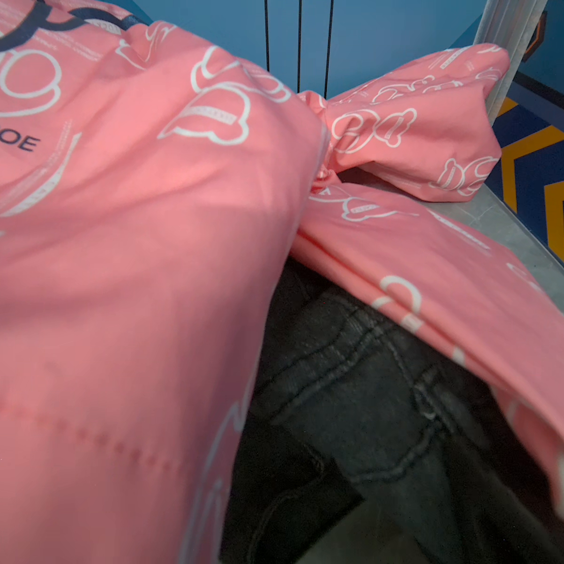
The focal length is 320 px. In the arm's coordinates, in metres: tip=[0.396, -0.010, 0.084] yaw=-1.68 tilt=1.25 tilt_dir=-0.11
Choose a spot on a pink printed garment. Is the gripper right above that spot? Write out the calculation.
Pink printed garment: at (409, 126)
Going straight down, the gripper lands at: (288, 506)
Gap right in the image ≈ 0.095 m
Gap up in the image ≈ 0.220 m
Image right, in the arm's axes = (cos(yaw), sin(yaw)) = (cos(-1.68), sin(-1.68)) = (-0.109, -0.994)
Image up, in the arm's axes = (-sin(yaw), cos(yaw)) = (0.994, -0.109)
Move = gap right · image right + gap up · image up = 0.095 · (-0.109, -0.994) + 0.220 · (0.994, -0.109) = (0.208, -0.118) m
New position = tip + move = (0.396, -0.010) + (0.208, -0.118) = (0.604, -0.128) m
Length of the move = √(0.208² + (-0.118)²) = 0.239 m
Lined up (within 0.02 m)? 0.239 ≥ 0.02, so no
